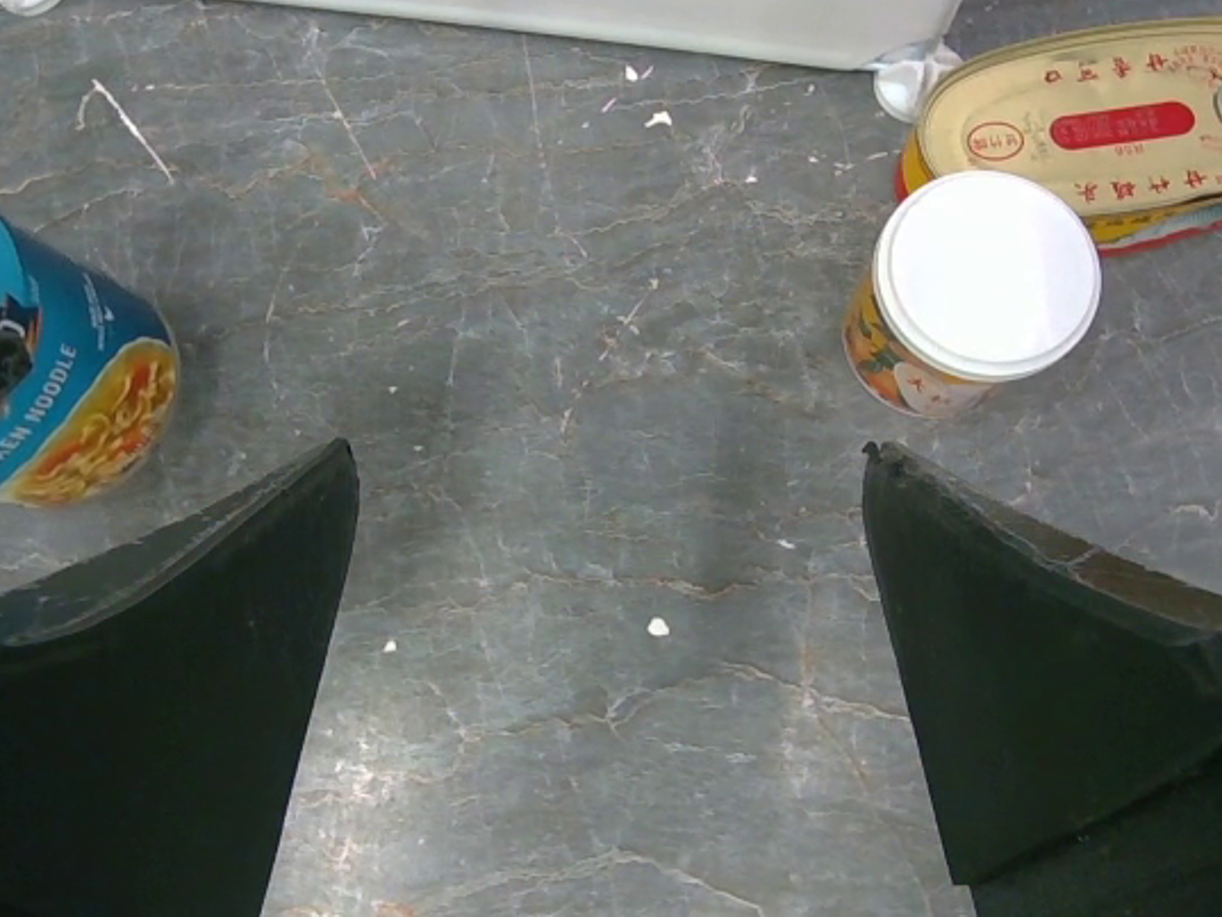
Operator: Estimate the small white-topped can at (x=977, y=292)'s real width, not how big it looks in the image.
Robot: Around 84 mm, I'd say.
